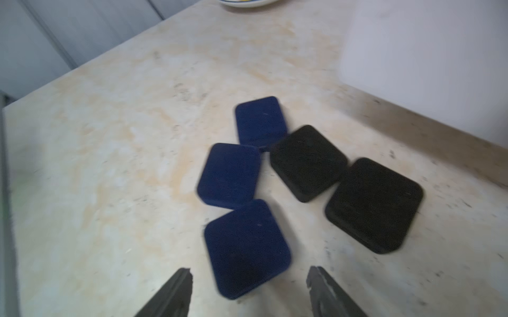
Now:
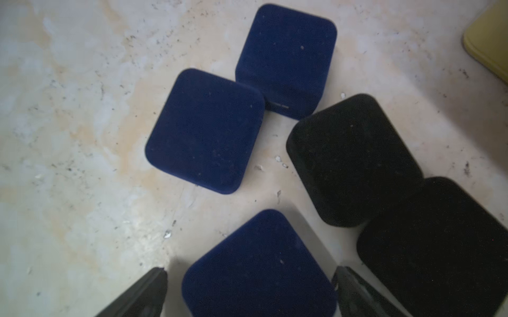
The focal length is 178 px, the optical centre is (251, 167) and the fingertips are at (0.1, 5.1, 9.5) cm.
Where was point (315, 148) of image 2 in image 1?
[282, 157]
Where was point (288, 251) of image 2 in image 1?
[264, 220]
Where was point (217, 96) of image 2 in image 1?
[232, 154]
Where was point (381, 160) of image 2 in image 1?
[320, 155]
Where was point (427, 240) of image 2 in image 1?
[357, 192]
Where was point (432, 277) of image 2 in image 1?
[364, 212]
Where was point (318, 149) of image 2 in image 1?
[284, 157]
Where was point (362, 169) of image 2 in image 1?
[311, 162]
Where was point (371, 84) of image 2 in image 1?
[317, 119]
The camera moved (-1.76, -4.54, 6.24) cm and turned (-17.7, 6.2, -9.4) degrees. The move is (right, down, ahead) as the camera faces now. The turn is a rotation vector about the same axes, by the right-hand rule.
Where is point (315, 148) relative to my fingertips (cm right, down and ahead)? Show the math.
In image 1: (282, 157)
Lens distortion: small
Without the rotation = (282, 157) rotated by (17.7, -6.2, 9.4) degrees = (270, 104)
Shift in x = 270 − 315 = -45 px
Pixels from centre = 270 − 251 = 19 px
Depth = (focal length × move right − pixels from centre × move ahead) / shift = (178 × (-1.76) − 19 × 6.24) / (-45) = (-313.28 − 118.56) / (-45) = -431.84 / (-45) = 9.6 cm
Right of the camera = (x − centre x) × depth / focal length = (315 − 251) × 9.6 / 178 = 3.5 cm
Down from the camera = (y − centre y) × depth / focal length = (148 − 167) × 9.6 / 178 = -1.0 cm
From the fingertips = (right, down, depth) − fingertips = (3.5, -1.0, 9.6) − (0.1, 5.1, 9.5) = (3.4, -6.1, 0.1) cm
Would closing now pinch that exact spot? no
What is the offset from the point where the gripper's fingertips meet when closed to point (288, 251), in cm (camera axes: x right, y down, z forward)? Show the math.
In image 1: (264, 220)
Lens distortion: small
Without the rotation = (264, 220) rotated by (17.7, -6.2, 9.4) degrees = (240, 163)
Shift in y = 163 − 251 = -88 px
Pixels from centre = 163 − 167 = -4 px
Depth = (focal length × move down − pixels from centre × move ahead) / shift = (178 × (-4.54) − (-4) × 6.24) / (-88) = (-808.12 − (-24.96)) / (-88) = -783.16 / (-88) = 8.9 cm
Right of the camera ≈ 1.9 cm
Down from the camera ≈ 3.9 cm
From the fingertips = (right, down, depth) − fingertips = (1.9, 3.9, 8.9) − (0.1, 5.1, 9.5) = (1.8, -1.2, -0.6) cm
Would closing now pinch that exact spot? maybe
